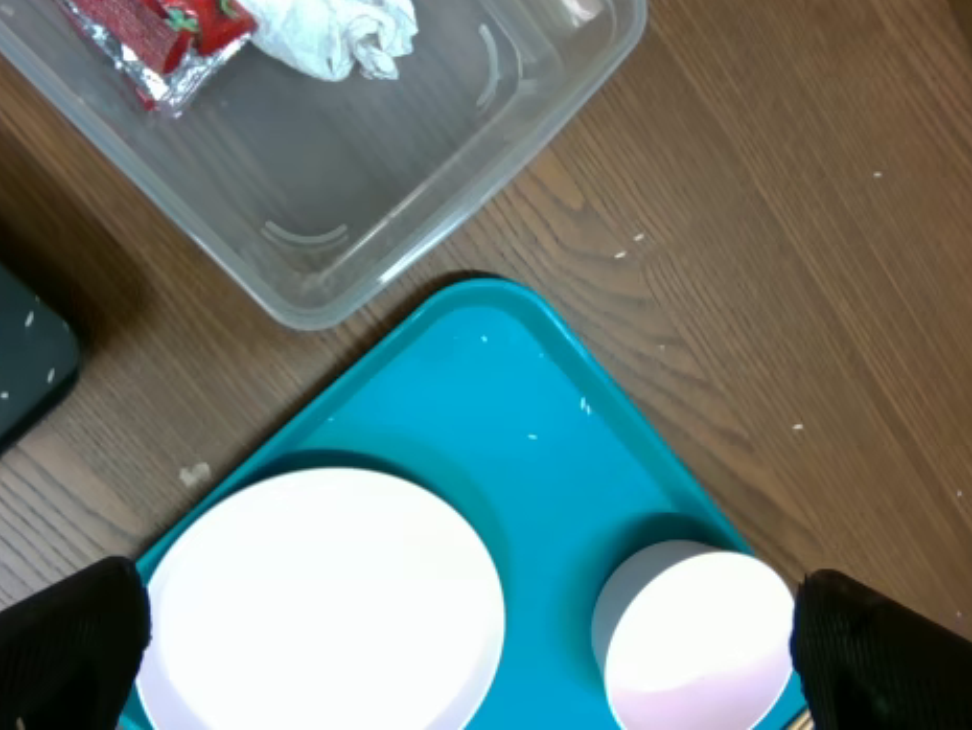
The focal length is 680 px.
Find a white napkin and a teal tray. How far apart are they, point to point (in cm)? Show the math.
White napkin: pixel (337, 19), depth ≈ 27.8 cm
Teal tray: pixel (477, 406), depth ≈ 36.5 cm
Offset in the image plane ≈ 17.5 cm
Depth offset = 36.5 − 27.8 = 8.7 cm
Distance = √(offset in the image plane² + depth offset²) = √(17.5² + 8.7²) = 19.5 cm
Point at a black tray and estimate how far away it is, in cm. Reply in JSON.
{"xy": [26, 356], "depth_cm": 29.9}
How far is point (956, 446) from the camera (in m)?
0.46
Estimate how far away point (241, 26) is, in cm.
26.4
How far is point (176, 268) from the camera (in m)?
0.32
